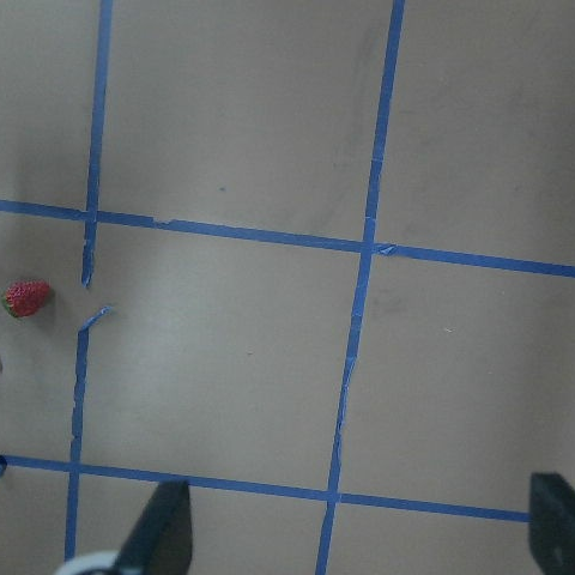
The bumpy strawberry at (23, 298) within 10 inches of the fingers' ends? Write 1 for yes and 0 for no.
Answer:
0
